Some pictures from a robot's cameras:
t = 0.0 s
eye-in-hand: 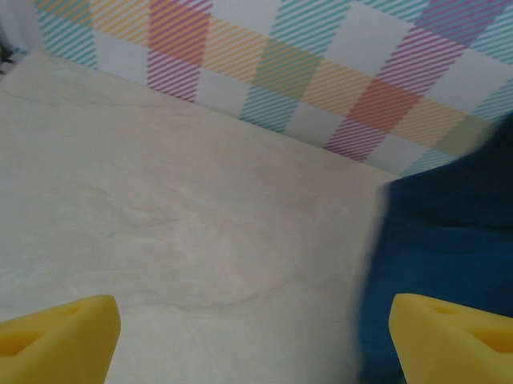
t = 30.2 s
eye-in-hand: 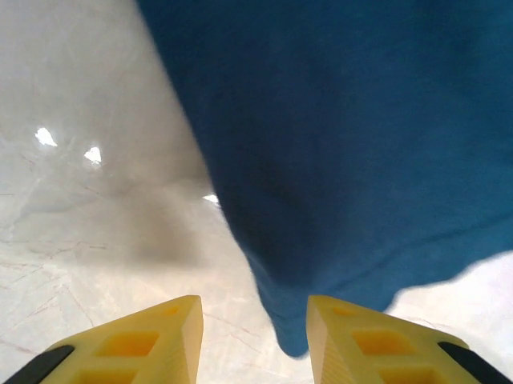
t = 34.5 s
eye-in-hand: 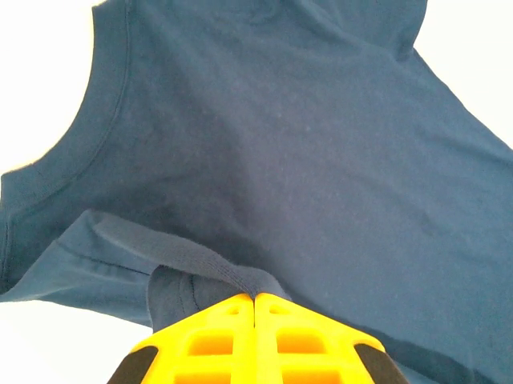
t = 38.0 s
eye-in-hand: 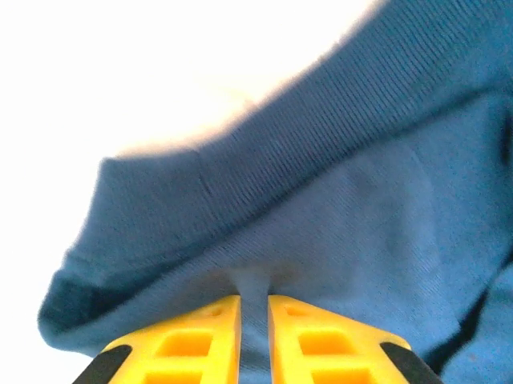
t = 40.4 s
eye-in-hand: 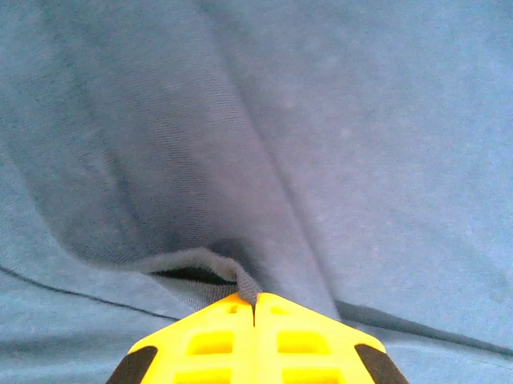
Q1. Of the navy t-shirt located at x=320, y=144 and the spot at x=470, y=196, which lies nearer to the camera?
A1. navy t-shirt located at x=320, y=144

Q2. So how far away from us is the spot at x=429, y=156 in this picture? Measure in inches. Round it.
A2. 6

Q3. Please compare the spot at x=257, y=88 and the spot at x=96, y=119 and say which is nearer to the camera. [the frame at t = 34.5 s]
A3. spot at x=96, y=119

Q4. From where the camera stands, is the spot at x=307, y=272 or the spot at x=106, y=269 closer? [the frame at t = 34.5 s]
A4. spot at x=106, y=269

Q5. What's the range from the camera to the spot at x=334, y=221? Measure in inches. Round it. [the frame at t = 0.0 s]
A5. 21

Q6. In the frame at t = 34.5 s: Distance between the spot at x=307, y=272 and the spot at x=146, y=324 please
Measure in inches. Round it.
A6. 6

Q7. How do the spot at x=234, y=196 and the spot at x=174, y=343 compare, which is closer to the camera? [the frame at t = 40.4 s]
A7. spot at x=174, y=343

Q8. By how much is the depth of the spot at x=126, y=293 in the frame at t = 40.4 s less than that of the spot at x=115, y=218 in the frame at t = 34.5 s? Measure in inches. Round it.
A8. 4

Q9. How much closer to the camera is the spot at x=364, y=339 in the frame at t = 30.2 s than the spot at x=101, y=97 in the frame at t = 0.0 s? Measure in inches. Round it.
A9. 18

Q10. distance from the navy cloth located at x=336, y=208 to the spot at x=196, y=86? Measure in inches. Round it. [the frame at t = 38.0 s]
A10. 2

